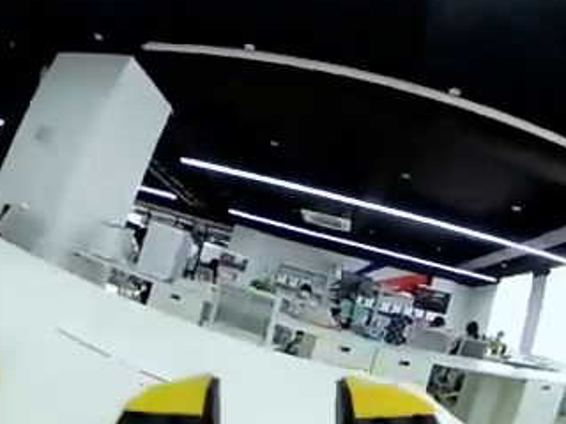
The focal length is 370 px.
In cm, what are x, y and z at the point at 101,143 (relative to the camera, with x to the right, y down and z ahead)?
(-158.6, -60.3, 296.2)

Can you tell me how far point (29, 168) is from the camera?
9.255 ft

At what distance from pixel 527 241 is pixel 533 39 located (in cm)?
348.2

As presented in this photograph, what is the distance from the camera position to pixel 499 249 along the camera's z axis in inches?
182.65

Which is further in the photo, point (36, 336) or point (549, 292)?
point (549, 292)

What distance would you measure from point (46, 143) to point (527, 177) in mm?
4677

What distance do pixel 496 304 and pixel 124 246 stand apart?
4786mm

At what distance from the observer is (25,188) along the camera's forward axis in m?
2.77

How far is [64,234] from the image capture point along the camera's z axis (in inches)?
106.29

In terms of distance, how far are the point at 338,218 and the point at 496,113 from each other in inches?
103.45

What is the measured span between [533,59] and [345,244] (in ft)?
10.99

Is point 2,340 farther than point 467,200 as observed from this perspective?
No

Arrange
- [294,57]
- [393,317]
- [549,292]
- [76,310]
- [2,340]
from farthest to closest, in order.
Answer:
1. [549,292]
2. [393,317]
3. [294,57]
4. [76,310]
5. [2,340]

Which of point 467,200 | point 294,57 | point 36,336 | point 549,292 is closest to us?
point 36,336

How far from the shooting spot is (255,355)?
2.880ft

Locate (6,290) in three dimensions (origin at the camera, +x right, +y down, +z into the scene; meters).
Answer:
(-0.535, 0.150, 0.564)

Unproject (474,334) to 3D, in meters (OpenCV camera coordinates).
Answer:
(2.498, 1.587, 4.204)

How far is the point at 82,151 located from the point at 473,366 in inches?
141.79

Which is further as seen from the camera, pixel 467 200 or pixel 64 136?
pixel 467 200

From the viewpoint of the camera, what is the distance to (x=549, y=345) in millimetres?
4102

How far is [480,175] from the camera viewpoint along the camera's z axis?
353.1 centimetres

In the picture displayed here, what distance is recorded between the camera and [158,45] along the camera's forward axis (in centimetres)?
298.5

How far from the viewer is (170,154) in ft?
16.07
